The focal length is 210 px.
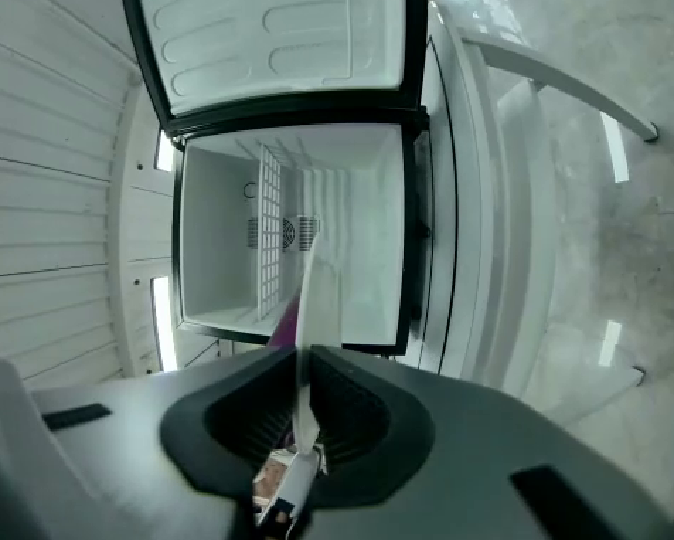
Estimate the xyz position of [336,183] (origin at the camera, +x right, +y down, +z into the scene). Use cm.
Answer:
(0.2, -22.9, 54.0)

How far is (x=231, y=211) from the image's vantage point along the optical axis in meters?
0.50

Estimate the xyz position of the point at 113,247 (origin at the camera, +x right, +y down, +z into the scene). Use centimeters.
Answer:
(-190.4, -14.2, 125.5)

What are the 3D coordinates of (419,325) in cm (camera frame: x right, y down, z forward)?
(15.5, 10.4, 39.3)

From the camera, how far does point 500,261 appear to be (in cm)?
24.0

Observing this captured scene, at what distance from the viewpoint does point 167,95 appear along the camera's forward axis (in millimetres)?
229

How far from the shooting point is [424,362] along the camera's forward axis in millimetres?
363

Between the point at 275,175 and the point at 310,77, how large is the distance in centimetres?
25.5

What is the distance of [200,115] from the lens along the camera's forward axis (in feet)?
0.86

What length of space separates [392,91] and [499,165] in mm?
179

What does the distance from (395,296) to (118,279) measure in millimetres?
2184

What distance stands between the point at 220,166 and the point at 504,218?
553mm

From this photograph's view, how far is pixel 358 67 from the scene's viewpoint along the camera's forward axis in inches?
8.70

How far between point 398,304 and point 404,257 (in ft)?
0.27

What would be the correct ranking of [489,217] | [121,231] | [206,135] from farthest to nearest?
[121,231], [206,135], [489,217]

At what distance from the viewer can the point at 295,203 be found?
0.55m

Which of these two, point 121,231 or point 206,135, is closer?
point 206,135

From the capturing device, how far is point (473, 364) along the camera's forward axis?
0.832 feet

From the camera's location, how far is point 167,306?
67.23 inches

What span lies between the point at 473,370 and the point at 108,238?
240.3cm

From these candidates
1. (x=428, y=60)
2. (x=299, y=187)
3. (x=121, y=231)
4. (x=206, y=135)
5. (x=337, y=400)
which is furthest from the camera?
(x=121, y=231)

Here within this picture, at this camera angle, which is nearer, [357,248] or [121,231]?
[357,248]

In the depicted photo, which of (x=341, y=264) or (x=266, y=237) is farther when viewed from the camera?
(x=341, y=264)
